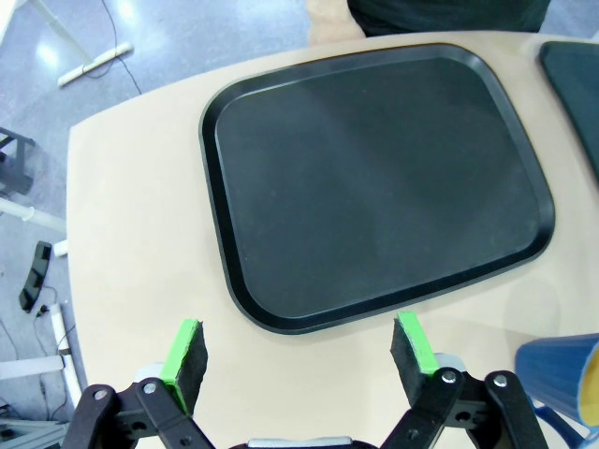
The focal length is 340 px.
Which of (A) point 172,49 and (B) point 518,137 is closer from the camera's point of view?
(B) point 518,137

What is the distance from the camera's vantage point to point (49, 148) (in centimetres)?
140.8

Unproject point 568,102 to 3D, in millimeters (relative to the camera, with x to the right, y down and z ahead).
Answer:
(359, -170, 325)

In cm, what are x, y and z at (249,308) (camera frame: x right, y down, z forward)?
(-4.4, 6.8, 29.0)

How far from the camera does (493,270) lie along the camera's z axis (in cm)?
28.3

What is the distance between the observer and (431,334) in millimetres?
286

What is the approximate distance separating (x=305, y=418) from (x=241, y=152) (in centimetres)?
26.3

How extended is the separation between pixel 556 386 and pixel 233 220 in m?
0.32

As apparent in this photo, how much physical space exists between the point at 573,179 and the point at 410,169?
221 millimetres

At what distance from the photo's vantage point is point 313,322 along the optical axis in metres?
0.29

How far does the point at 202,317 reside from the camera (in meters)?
0.30

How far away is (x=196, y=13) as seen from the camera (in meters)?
1.51

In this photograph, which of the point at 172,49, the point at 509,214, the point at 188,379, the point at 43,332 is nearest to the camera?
the point at 188,379

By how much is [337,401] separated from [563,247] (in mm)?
292

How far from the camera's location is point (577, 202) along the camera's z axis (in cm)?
30.3

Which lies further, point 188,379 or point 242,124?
point 242,124

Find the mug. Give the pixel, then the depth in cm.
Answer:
(562, 374), 18.9 cm

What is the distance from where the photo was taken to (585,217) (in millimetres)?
299
